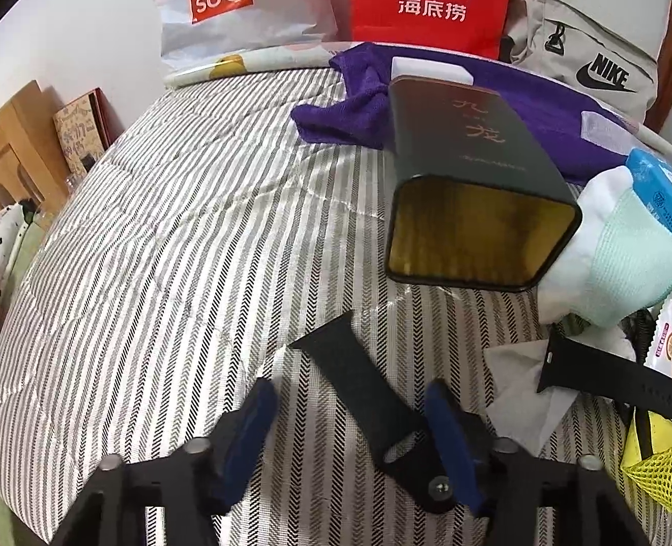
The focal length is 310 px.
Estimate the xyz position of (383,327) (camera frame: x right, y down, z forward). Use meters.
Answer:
(0.021, 0.024, 0.135)

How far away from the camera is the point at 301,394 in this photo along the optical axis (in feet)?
0.39

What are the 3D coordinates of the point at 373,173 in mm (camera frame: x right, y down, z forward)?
(24, -67, 201)

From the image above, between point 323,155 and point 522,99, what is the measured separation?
0.970 feet

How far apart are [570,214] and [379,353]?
100mm

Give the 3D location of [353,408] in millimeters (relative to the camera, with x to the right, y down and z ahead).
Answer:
(7, 53, 115)

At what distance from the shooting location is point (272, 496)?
95 mm

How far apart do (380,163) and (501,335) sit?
0.14 m

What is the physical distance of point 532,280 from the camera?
0.14 metres

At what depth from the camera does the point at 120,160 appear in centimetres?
25.3

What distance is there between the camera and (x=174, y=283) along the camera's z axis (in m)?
0.15

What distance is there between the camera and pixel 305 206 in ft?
0.60

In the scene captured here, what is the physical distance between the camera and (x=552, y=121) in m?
0.27

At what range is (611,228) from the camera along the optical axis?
102 mm

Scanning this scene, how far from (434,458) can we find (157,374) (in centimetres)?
12.7

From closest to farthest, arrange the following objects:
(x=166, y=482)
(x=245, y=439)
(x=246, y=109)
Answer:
(x=166, y=482) < (x=245, y=439) < (x=246, y=109)

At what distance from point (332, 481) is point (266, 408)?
0.124ft

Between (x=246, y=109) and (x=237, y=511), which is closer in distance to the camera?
(x=237, y=511)

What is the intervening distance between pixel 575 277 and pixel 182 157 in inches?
11.35

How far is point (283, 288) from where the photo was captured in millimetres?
149

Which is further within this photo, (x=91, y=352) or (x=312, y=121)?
(x=312, y=121)

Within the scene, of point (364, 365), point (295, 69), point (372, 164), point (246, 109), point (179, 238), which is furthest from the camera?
point (295, 69)

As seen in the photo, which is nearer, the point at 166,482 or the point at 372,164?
the point at 166,482
